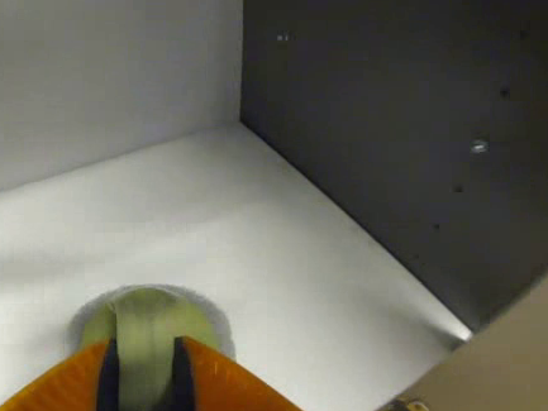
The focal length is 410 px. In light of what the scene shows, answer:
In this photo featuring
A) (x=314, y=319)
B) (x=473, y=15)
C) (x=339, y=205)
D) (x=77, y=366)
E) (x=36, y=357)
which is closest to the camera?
(x=77, y=366)

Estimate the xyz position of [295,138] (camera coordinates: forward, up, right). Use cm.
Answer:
(31.5, 5.8, 1.8)

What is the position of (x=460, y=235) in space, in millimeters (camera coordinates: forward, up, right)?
(216, -22, 108)

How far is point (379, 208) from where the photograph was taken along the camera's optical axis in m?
0.267

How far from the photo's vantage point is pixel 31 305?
8.45 inches

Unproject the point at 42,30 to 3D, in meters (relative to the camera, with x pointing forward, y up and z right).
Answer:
(0.205, 0.128, -0.142)

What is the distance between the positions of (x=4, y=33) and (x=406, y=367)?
342mm

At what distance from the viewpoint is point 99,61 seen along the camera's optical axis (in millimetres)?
247

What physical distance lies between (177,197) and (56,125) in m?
0.112

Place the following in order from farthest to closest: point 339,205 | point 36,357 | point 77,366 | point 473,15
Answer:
point 339,205 > point 36,357 > point 473,15 > point 77,366

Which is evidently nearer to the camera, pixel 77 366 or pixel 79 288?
pixel 77 366

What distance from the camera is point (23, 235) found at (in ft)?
0.825

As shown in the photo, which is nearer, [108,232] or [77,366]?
[77,366]

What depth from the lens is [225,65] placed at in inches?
12.56

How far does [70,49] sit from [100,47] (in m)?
0.022

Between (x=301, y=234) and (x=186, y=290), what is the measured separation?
0.092 meters

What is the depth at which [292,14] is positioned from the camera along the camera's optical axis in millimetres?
251

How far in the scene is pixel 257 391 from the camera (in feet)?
0.367

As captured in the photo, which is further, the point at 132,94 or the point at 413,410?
the point at 132,94

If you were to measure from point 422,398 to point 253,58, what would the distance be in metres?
0.301

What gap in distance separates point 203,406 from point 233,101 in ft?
1.000

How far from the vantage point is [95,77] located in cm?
25.4

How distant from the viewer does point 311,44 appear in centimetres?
25.3
